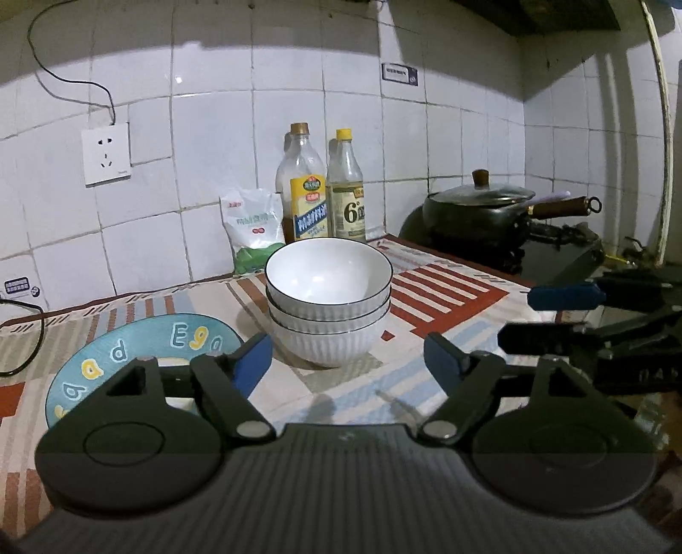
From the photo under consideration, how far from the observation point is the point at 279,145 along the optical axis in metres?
0.565

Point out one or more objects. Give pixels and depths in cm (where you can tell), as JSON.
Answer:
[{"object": "bench", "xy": [426, 375]}, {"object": "black pot", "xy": [482, 209], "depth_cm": 57.2}]

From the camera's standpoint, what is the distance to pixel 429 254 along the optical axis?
2.023ft

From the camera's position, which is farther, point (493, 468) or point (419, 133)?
point (419, 133)

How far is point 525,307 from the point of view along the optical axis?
1.270 ft

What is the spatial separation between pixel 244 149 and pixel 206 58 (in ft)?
0.625

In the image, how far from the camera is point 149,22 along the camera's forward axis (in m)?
0.350

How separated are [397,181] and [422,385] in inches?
22.34

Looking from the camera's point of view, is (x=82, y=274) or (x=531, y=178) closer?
(x=82, y=274)

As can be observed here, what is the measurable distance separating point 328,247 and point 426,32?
72.6 centimetres

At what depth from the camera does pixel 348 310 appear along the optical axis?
0.252 meters

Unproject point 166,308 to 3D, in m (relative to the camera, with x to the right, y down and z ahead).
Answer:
(-0.267, 0.070, 0.425)

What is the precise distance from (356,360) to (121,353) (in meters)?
0.249

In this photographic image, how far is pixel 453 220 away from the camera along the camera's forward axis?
61.5 centimetres

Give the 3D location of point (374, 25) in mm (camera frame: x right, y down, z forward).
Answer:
(71, -550, 588)

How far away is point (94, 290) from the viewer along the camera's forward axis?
43.1 cm

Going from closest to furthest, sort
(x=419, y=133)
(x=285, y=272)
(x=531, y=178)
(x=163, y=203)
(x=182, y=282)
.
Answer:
(x=285, y=272), (x=163, y=203), (x=182, y=282), (x=419, y=133), (x=531, y=178)

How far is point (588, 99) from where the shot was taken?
0.763 metres
